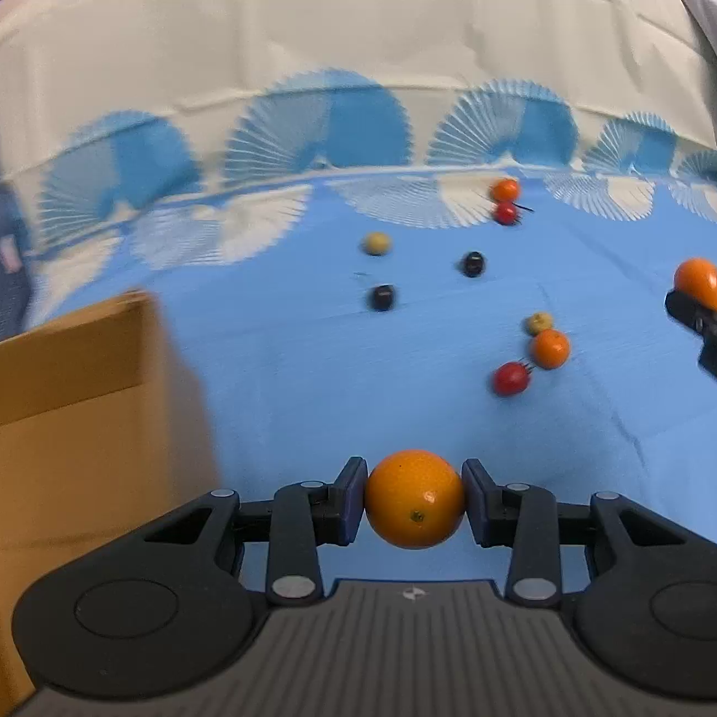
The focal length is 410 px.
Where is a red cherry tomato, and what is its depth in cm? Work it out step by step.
Position in the image: (509, 378)
Endpoints: (491, 379), (530, 379)
Size in pixels = 530 - 491 = 39 px
Physical size: about 3.7 cm
Distance from the camera = focal length * physical size / size in pixels = 410 * 3.7 / 39 = 38.9 cm
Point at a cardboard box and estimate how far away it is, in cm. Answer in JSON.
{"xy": [75, 419], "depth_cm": 28.4}
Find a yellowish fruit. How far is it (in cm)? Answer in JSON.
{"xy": [539, 321], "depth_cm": 41.7}
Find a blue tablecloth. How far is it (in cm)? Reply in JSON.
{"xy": [296, 386], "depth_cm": 36.7}
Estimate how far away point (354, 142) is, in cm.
51.1
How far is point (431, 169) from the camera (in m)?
0.570
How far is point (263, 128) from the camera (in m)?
0.447
